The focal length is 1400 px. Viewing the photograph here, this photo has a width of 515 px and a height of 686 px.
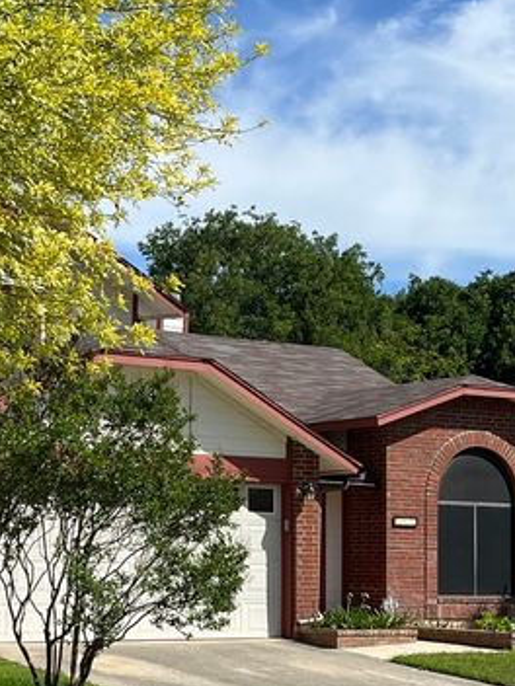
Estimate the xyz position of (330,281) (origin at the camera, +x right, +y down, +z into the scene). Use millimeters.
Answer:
(3163, -2653, 61313)

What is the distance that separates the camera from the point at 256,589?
2014 cm

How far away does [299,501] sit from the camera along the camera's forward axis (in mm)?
20351

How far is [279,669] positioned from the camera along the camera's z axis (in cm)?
1700

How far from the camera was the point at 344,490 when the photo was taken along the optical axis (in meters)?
21.9

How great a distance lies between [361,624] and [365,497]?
230cm

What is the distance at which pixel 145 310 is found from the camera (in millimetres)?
28093

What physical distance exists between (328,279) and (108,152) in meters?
50.9

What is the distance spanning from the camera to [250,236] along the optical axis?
63258 millimetres

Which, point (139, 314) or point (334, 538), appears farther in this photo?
point (139, 314)

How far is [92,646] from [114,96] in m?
4.19

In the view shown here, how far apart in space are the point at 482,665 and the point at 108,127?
10.0 metres

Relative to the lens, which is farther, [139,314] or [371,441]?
[139,314]

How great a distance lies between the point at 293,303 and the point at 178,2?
1962 inches

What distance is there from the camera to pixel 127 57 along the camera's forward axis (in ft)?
35.6

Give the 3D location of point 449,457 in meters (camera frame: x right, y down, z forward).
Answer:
(3.03, 1.80, 22.22)

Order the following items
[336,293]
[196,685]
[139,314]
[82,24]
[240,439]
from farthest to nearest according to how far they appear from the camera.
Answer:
[336,293], [139,314], [240,439], [196,685], [82,24]

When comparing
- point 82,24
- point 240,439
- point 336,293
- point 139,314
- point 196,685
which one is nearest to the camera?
point 82,24

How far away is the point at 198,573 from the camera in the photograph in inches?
419

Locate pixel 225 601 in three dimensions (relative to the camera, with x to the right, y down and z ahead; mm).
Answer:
(-245, 1984, 10683)

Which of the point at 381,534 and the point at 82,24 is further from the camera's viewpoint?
the point at 381,534

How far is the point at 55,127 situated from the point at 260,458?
10932 millimetres

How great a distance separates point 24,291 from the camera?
10.2 m
